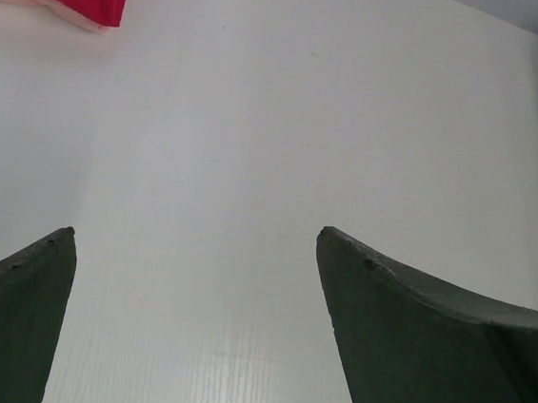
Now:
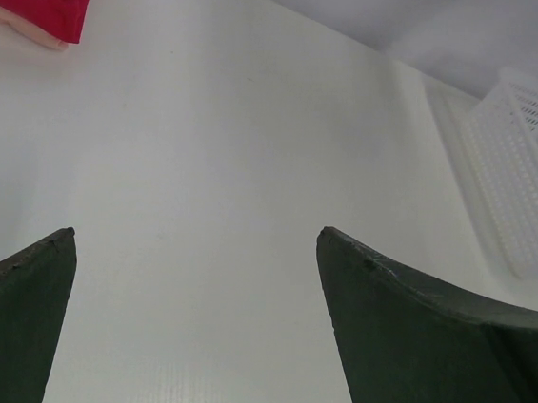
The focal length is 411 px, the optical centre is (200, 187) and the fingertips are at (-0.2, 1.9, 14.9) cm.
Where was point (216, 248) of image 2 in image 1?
[260, 243]
